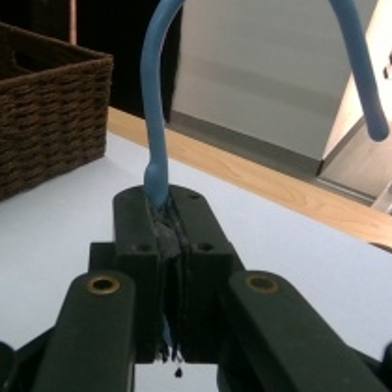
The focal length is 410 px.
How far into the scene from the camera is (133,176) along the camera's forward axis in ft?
1.457

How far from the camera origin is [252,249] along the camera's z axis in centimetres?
37.5

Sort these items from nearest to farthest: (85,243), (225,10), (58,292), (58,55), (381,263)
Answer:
(58,292) → (85,243) → (381,263) → (58,55) → (225,10)

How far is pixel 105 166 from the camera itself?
453 mm

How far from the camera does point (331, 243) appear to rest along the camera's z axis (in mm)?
399

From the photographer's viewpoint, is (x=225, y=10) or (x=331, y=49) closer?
(x=331, y=49)

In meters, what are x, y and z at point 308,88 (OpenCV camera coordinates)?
(0.433, -0.424, 1.708)

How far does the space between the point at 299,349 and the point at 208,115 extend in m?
1.947

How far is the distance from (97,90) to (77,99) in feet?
0.096

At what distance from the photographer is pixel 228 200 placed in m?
0.432

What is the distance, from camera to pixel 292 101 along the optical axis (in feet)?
5.764

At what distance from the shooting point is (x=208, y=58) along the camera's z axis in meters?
1.845

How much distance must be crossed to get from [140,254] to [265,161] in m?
1.845

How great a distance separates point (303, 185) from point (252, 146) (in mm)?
1418

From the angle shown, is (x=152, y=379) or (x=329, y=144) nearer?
(x=152, y=379)

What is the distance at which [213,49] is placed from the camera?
71.40 inches

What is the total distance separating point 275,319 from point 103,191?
36.6 centimetres

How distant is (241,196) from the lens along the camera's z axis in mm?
442

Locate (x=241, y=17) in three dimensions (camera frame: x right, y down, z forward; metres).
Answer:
(0.177, -0.722, 1.703)

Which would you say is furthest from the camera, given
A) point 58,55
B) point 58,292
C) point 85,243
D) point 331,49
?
point 331,49

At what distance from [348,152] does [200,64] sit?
0.805 m

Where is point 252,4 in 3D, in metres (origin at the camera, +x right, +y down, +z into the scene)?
(0.216, -0.754, 1.663)

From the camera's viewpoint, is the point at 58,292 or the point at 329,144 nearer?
the point at 58,292
